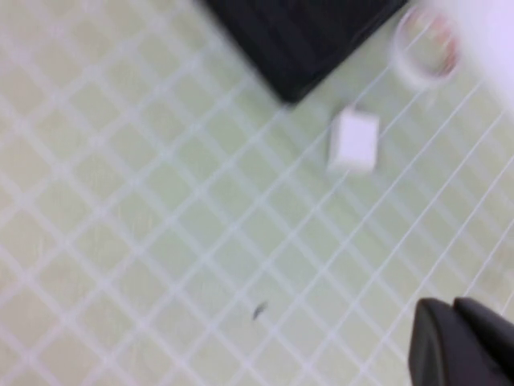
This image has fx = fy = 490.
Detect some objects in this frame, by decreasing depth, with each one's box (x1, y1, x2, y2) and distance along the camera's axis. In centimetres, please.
white tape roll: [392, 6, 459, 90], 59.7 cm
white box: [328, 107, 380, 174], 51.0 cm
small dark object: [202, 0, 407, 102], 49.8 cm
small dark object: [252, 302, 268, 320], 47.4 cm

